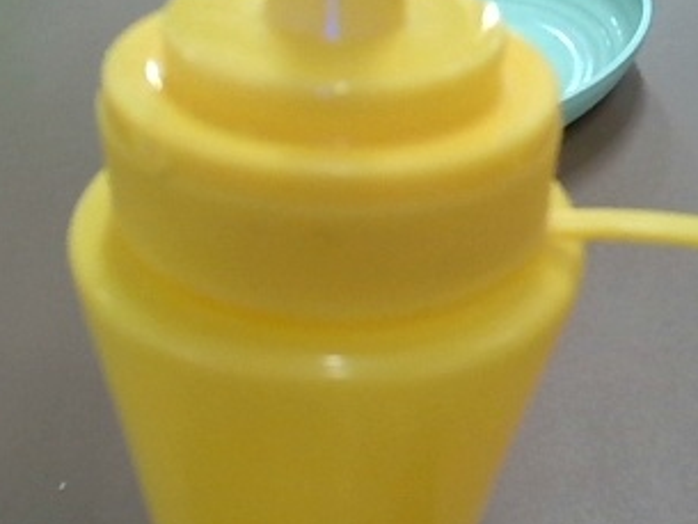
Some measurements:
Depth ordering question: point (124,101) in front of point (94,451) relative to the camera? Write 1 for yes and 0 for no.
=> 1
What is the distance between the camera and point (147,387) (millimetres)?
=> 75
Work out which of point (273,426) and point (76,431) is closer to the camera.
=> point (273,426)
distance from camera to point (120,78) (millimetres)?
=> 74
Let me know the depth of point (529,275). [millimetres]
=> 76
